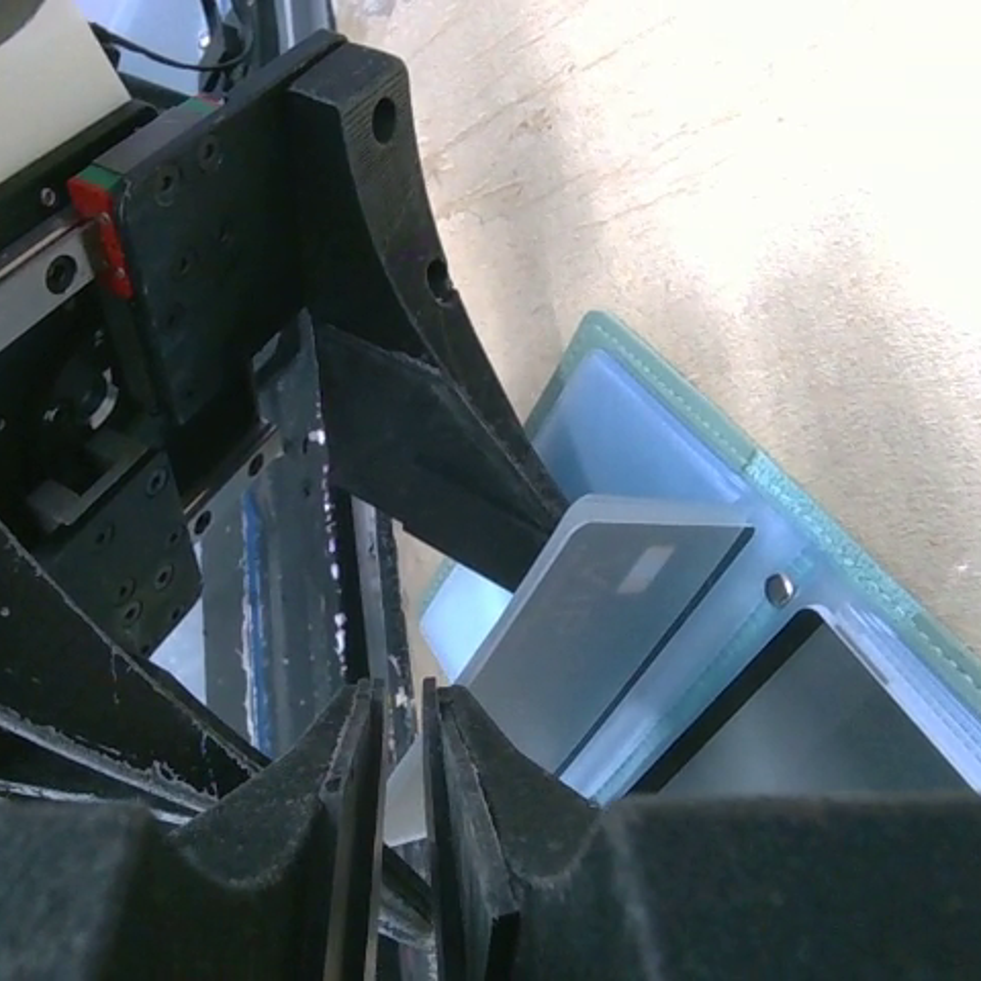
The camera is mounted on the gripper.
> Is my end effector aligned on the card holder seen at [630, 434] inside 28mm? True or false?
false
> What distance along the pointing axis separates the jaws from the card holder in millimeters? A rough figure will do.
69
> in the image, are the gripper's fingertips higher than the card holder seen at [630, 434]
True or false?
false
